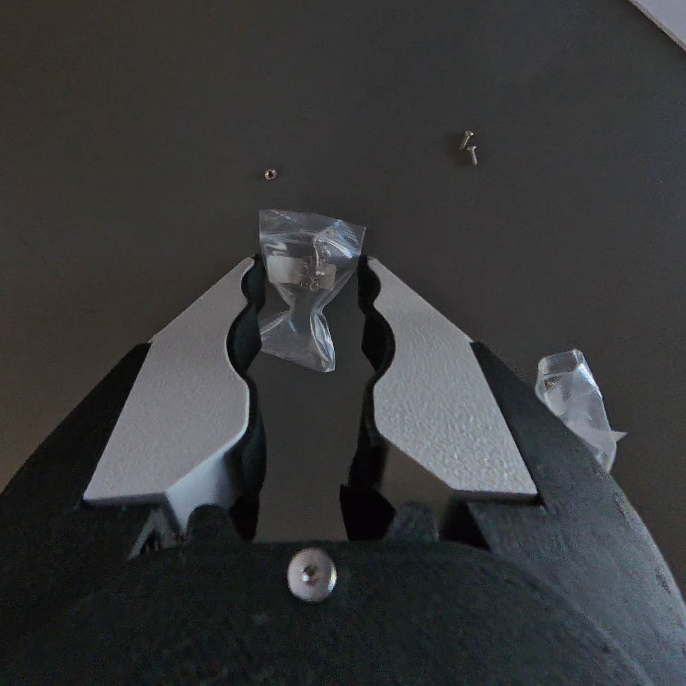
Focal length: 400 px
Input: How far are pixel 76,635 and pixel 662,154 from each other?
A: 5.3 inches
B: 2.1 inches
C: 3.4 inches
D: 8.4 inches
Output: D
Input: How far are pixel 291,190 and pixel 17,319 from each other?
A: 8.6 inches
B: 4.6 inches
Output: B
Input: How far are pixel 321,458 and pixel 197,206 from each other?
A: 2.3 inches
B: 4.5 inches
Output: B
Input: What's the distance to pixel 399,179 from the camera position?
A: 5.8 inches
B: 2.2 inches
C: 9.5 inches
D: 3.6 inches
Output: A
